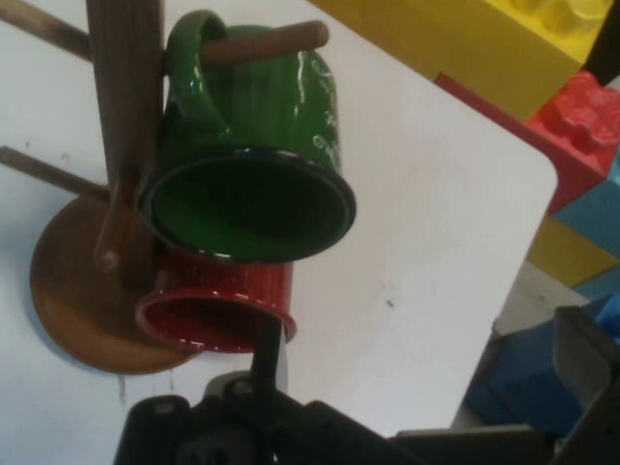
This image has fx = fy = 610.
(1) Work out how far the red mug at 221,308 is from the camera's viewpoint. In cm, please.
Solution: 43.2
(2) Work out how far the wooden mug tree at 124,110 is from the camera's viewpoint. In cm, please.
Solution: 23.9
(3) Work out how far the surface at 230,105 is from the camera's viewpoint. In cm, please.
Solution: 23.9
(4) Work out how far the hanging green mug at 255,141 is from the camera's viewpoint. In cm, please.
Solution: 22.9
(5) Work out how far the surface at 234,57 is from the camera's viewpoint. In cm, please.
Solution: 21.9
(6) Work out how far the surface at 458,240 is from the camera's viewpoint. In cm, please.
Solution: 54.8
